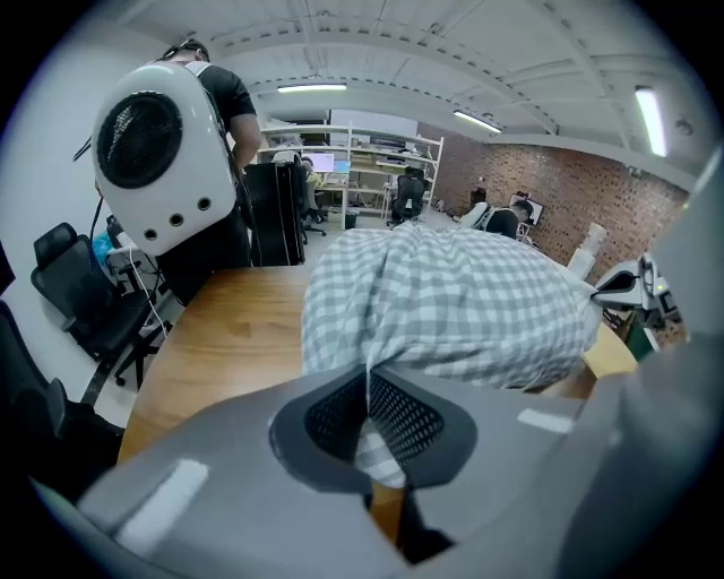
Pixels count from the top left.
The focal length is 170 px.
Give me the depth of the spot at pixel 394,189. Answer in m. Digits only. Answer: 3.003
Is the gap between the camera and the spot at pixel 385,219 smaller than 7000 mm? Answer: yes
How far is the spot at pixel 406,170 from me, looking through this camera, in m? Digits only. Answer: 2.493
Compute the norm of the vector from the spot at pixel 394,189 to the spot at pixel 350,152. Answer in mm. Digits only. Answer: 1142
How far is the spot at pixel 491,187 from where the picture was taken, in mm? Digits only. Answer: 3624
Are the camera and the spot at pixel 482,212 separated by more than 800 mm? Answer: yes
